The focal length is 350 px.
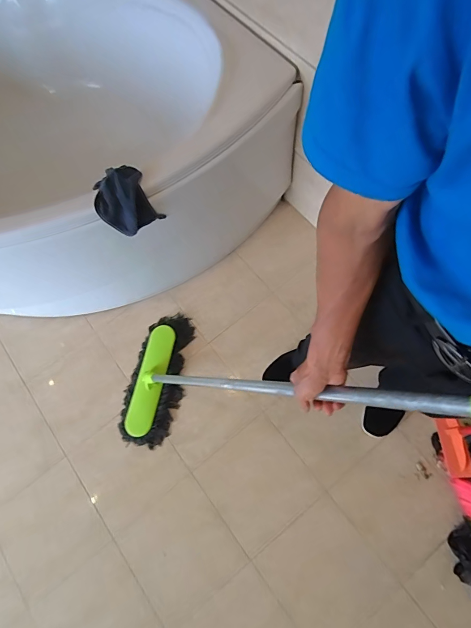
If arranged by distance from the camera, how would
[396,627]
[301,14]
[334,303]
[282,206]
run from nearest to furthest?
[334,303]
[301,14]
[396,627]
[282,206]

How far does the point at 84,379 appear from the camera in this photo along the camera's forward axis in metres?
1.18

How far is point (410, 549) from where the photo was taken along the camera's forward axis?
1017 mm

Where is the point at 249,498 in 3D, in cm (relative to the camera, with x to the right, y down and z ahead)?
(4.2, 55.6, 107.2)

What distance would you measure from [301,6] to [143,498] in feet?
4.36

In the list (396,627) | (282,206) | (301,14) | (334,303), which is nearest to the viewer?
(334,303)

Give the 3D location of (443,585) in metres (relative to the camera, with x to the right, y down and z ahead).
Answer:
(0.567, 0.742, 0.980)

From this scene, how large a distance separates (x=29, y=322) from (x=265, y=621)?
1.17 meters

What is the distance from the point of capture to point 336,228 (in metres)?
0.37

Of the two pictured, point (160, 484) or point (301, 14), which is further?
point (160, 484)

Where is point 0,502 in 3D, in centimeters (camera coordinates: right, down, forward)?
(-70.4, 56.5, 105.5)

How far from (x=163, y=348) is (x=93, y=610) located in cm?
74.7

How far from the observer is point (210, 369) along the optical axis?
46.90 inches

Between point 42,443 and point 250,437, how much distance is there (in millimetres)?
646

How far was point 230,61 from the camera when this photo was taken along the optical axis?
0.89 m

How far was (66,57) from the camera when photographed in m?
1.28

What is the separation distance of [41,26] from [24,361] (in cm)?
111.2

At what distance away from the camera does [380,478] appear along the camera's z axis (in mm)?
1079

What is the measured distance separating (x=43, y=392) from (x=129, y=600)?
65.2 centimetres

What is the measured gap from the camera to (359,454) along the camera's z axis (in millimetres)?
1105

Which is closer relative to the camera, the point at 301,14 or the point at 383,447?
the point at 301,14

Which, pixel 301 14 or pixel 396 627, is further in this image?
pixel 396 627

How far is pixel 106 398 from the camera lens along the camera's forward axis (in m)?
1.16
